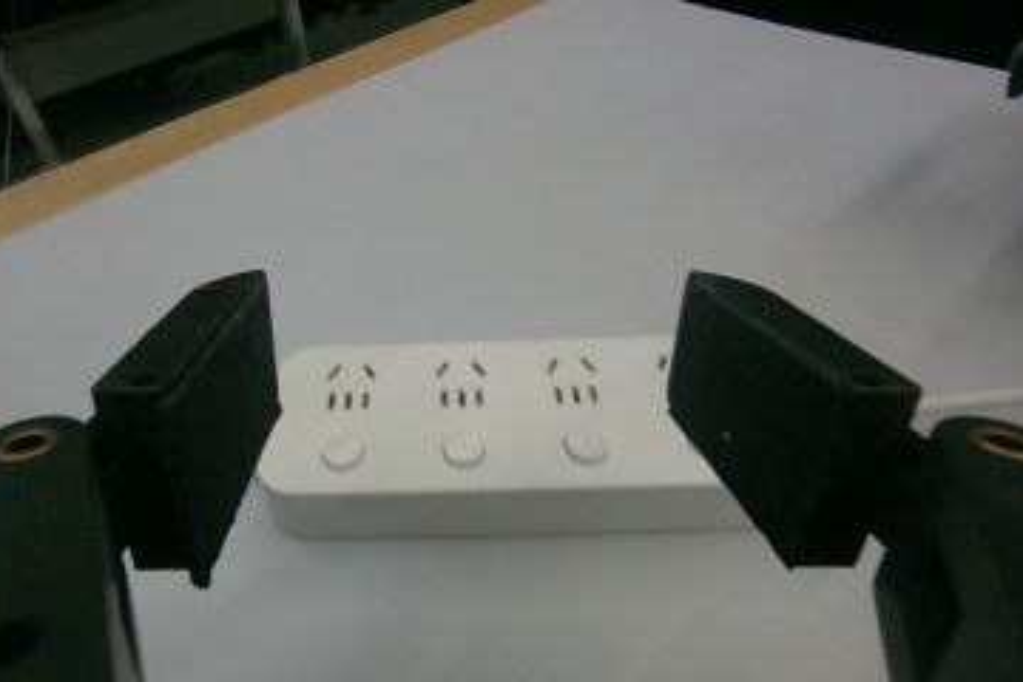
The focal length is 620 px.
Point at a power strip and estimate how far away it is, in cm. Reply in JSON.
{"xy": [450, 439], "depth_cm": 21.5}
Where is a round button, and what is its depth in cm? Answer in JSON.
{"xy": [583, 439], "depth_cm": 21.2}
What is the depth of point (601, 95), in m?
0.464
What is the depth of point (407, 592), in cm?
21.0
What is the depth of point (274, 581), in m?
0.215
